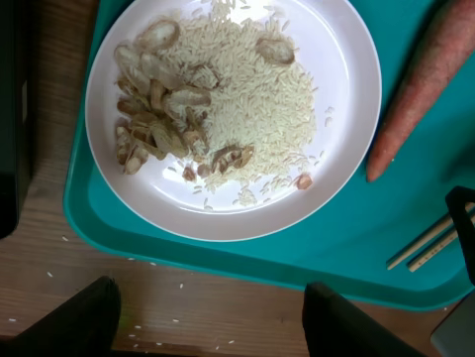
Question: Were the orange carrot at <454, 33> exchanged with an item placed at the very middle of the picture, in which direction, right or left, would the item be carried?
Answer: Right.

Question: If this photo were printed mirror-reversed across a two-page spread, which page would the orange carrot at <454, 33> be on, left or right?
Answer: Left.

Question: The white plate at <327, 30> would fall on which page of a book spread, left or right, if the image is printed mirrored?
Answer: Left.

